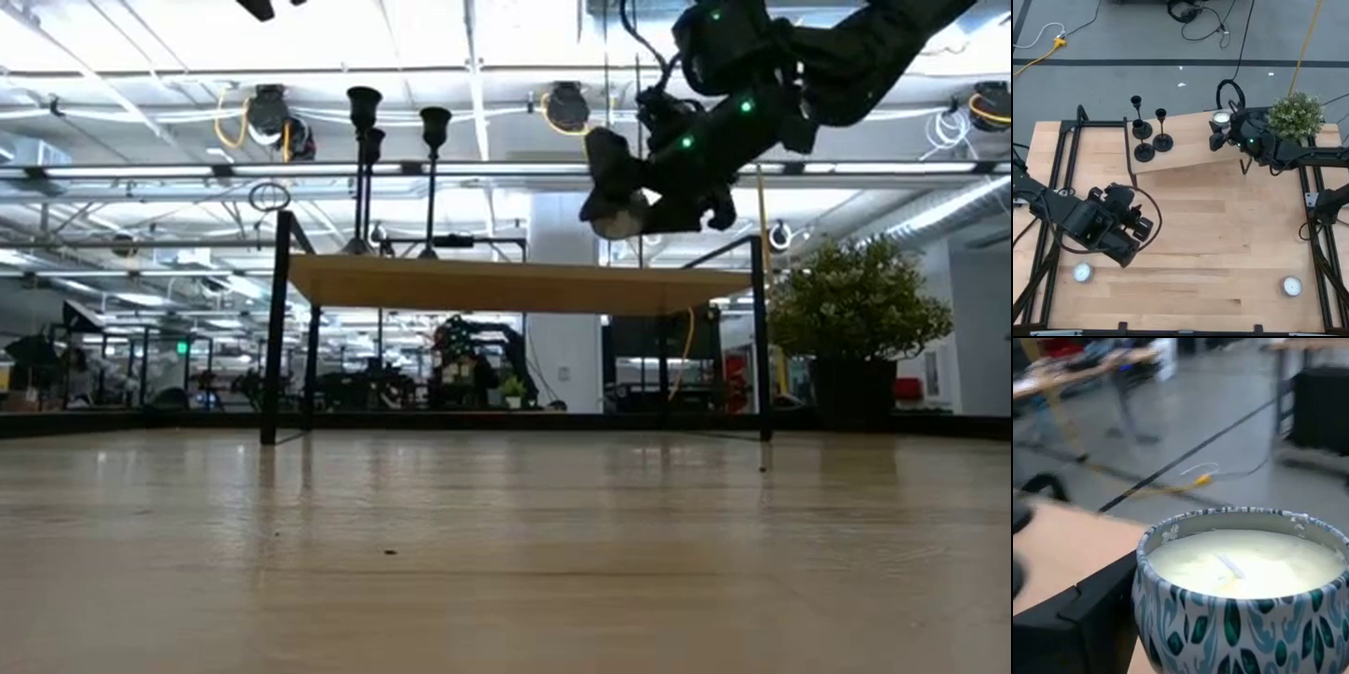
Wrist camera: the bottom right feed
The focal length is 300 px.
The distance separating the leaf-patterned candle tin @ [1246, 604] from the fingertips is 45 millimetres.
